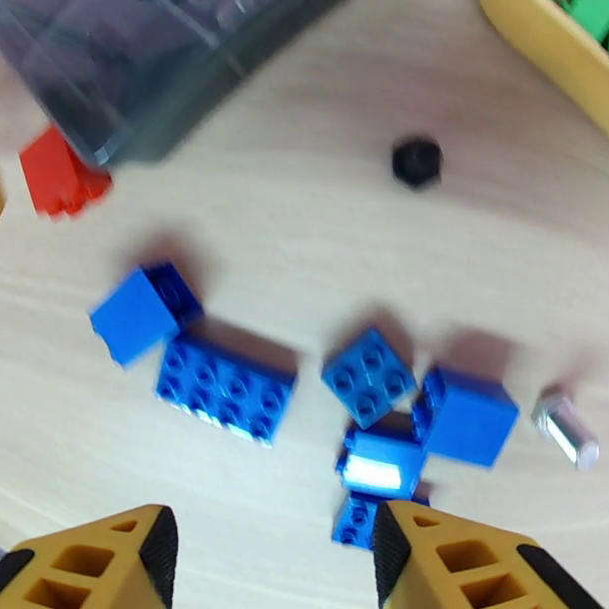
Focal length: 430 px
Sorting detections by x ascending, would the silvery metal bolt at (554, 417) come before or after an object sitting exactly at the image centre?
after
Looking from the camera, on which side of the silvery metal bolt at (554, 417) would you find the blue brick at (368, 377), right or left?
left
